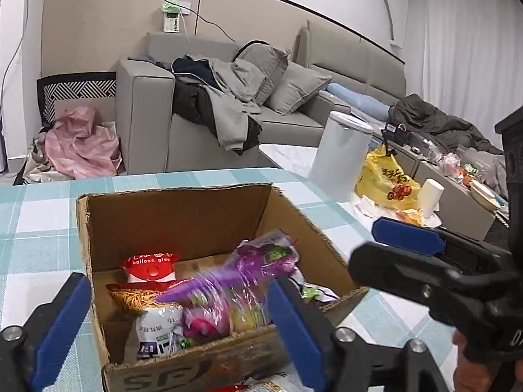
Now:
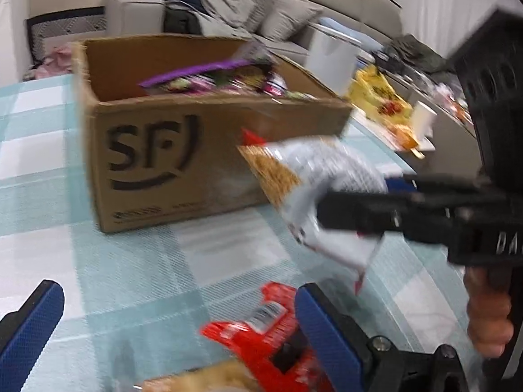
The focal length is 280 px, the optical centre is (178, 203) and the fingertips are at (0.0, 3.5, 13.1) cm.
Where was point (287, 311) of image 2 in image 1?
out of view
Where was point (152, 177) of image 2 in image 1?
[163, 388]
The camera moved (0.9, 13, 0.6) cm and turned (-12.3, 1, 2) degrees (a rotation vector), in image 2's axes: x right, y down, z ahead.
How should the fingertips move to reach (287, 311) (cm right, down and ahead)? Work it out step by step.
In image 1: out of view, so can't triangulate
Depth: about 17.1 cm
Right of the camera: about 7.5 cm
Down from the camera: about 7.4 cm
Offset = (right, down, depth) - fingertips = (7.5, 7.4, 17.1) - (0.0, 3.5, 13.1) = (7.5, 3.9, 4.0) cm
Between the fingers? no
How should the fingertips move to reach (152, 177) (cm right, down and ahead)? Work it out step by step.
In image 1: (163, 388)
Lens distortion: too large to triangulate
Depth: about 22.0 cm
Right of the camera = (x - centre x) * depth / focal length = (152 - 178) * 22.0 / 280 = -2.0 cm
Down from the camera = (y - centre y) * depth / focal length = (177 - 203) * 22.0 / 280 = -2.0 cm
Offset = (right, down, depth) - fingertips = (-2.0, -2.0, 22.0) - (0.0, 3.5, 13.1) = (-2.0, -5.5, 8.9) cm
Between the fingers? no
